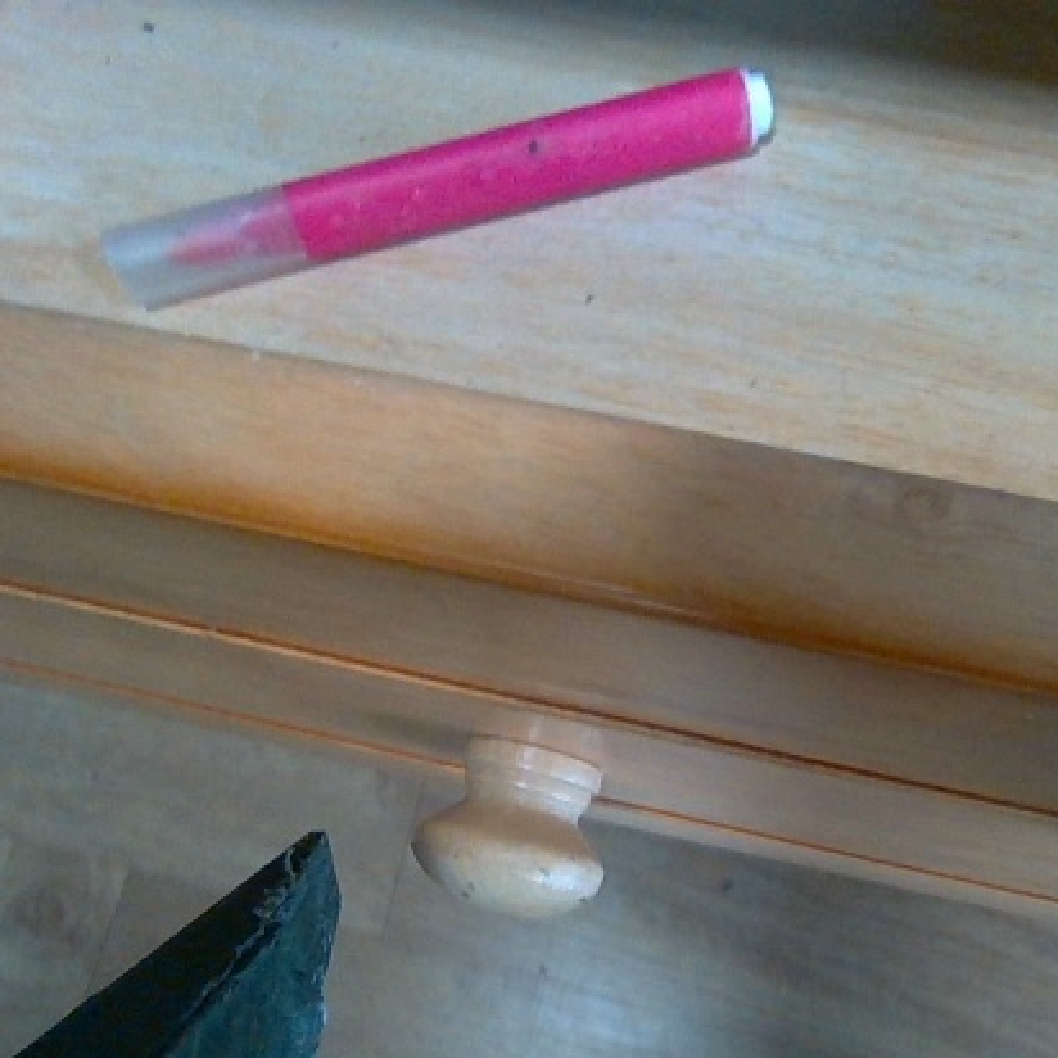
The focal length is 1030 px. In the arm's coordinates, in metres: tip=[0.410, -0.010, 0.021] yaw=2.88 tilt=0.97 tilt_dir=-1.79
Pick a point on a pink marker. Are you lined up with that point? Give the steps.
Pink marker: pixel (473, 183)
Going straight down, the gripper lands at: (712, 1056)
Error right in the image ≈ -0.041 m
Error up in the image ≈ 0.117 m
Image right, in the arm's axes = (cos(yaw), sin(yaw)) = (cos(2.88), sin(2.88)) = (-0.966, 0.259)
Image up, in the arm's axes = (-sin(yaw), cos(yaw)) = (-0.259, -0.966)
Move = error right · image right + error up · image up = -0.041 · (-0.966, 0.259) + 0.117 · (-0.259, -0.966) = (0.009, -0.124) m
Goal = tip + move = (0.410, -0.010) + (0.009, -0.124) = (0.419, -0.134) m
Distance to move = √(0.009² + (-0.124)²) = 0.124 m
Lined up (within 0.02 m)? 0.124 ≥ 0.02, so no
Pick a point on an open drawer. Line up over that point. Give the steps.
Open drawer: pixel (910, 553)
Going straight down, the gripper lands at: (712, 1056)
Error right in the image ≈ 0.012 m
Error up in the image ≈ 0.014 m
Image right, in the arm's axes = (cos(yaw), sin(yaw)) = (cos(2.88), sin(2.88)) = (-0.966, 0.259)
Image up, in the arm's axes = (-sin(yaw), cos(yaw)) = (-0.259, -0.966)
Move = error right · image right + error up · image up = 0.012 · (-0.966, 0.259) + 0.014 · (-0.259, -0.966) = (-0.015, -0.010) m
Goal = tip + move = (0.410, -0.010) + (-0.015, -0.010) = (0.395, -0.020) m
Distance to move = √((-0.015)² + (-0.010)²) = 0.018 m
Lined up to begin with (within 0.02 m)? 0.018 < 0.02, so yes
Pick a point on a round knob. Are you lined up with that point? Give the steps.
Round knob: pixel (512, 833)
Going straight down, the gripper lands at: (712, 1056)
Error right in the image ≈ -0.024 m
Error up in the image ≈ 0.006 m
Image right, in the arm's axes = (cos(yaw), sin(yaw)) = (cos(2.88), sin(2.88)) = (-0.966, 0.259)
Image up, in the arm's axes = (-sin(yaw), cos(yaw)) = (-0.259, -0.966)
Move = error right · image right + error up · image up = -0.024 · (-0.966, 0.259) + 0.006 · (-0.259, -0.966) = (0.022, -0.012) m
Goal = tip + move = (0.410, -0.010) + (0.022, -0.012) = (0.432, -0.022) m
Distance to move = √(0.022² + (-0.012)²) = 0.025 m
Lined up (within 0.02 m)? 0.025 ≥ 0.02, so no
